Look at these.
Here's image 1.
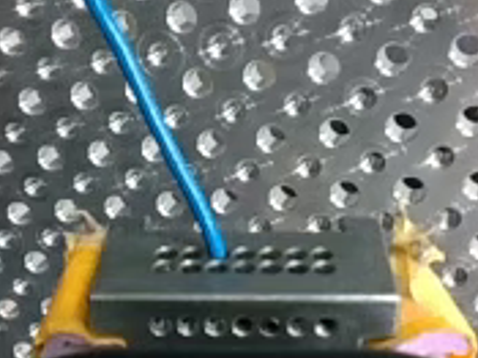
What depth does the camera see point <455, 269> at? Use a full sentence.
Relative to the camera, point <455, 269> sits at a depth of 250 millimeters.
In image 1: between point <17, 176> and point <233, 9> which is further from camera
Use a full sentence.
Between point <17, 176> and point <233, 9>, the object deeper in the scene is point <17, 176>.
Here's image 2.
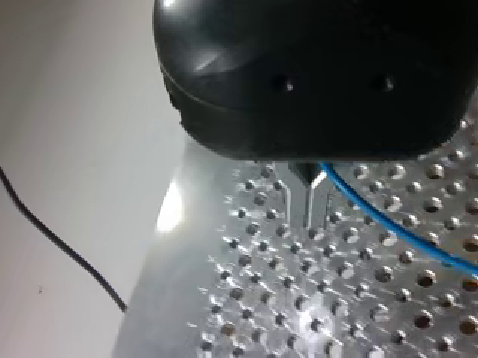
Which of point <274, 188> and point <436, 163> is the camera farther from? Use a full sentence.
When point <274, 188> and point <436, 163> are compared by camera distance, the farther is point <274, 188>.
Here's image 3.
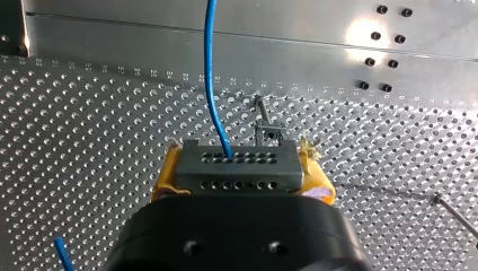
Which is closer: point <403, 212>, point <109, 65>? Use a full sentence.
Of point <403, 212> and point <109, 65>, the camera is closer to point <109, 65>.
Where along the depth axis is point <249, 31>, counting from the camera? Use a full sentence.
From the viewpoint of this photo, point <249, 31> is 431 millimeters away.
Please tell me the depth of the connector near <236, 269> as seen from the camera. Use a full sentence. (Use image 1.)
In camera coordinates, the connector near <236, 269> has a depth of 113 millimeters.
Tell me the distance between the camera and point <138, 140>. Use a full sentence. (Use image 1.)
The photo places point <138, 140> at a depth of 267 millimeters.
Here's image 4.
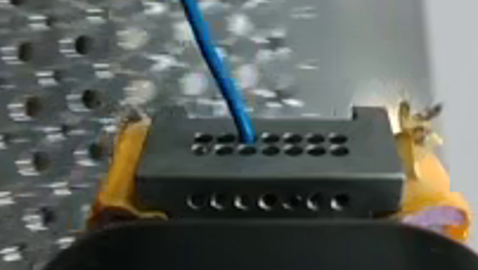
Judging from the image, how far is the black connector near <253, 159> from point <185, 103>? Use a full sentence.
The 3D distance between the black connector near <253, 159> and point <185, 103> comes to 158 millimeters.
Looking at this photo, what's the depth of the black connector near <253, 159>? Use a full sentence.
In this image, the depth of the black connector near <253, 159> is roughly 113 millimeters.
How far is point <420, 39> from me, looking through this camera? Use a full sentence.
The camera sees point <420, 39> at a depth of 289 millimeters.
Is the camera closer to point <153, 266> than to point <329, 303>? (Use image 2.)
nope
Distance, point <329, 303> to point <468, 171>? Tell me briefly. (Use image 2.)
Straight-line distance, point <329, 303> to point <468, 171>: 98 millimeters.
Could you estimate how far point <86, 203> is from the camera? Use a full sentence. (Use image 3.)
The camera is separated from point <86, 203> by 527 millimeters.
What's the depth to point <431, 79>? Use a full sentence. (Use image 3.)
The photo places point <431, 79> at a depth of 454 millimeters.
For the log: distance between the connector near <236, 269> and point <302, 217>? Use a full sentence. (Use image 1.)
The vector from the connector near <236, 269> to point <302, 217> has a length of 149 millimeters.
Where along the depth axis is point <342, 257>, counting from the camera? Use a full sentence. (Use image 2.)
The distance between the camera and point <342, 257> comes out to 234 millimeters.
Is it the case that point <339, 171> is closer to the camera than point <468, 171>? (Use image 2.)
nope
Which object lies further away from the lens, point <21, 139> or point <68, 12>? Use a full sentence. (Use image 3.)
For point <21, 139> versus point <68, 12>, the deeper object is point <21, 139>.
